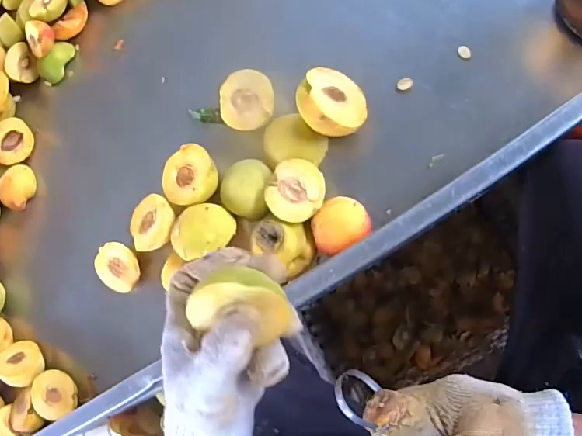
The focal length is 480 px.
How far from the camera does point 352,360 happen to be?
0.706 meters

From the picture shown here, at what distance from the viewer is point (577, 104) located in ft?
1.234

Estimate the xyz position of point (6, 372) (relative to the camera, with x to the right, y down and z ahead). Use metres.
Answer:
(-0.354, 0.193, 0.497)

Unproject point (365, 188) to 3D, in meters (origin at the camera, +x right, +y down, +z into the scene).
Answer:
(0.074, -0.029, 0.472)

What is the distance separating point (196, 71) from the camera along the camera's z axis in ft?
1.773

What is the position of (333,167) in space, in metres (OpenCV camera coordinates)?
(0.044, -0.052, 0.487)

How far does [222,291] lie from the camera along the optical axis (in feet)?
0.864

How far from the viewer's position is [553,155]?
40.8 centimetres

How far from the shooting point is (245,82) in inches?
18.90

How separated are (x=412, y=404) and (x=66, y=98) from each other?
59.1cm

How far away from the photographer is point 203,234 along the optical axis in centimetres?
45.6

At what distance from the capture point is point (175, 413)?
0.270 metres

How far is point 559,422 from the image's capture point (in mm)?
209
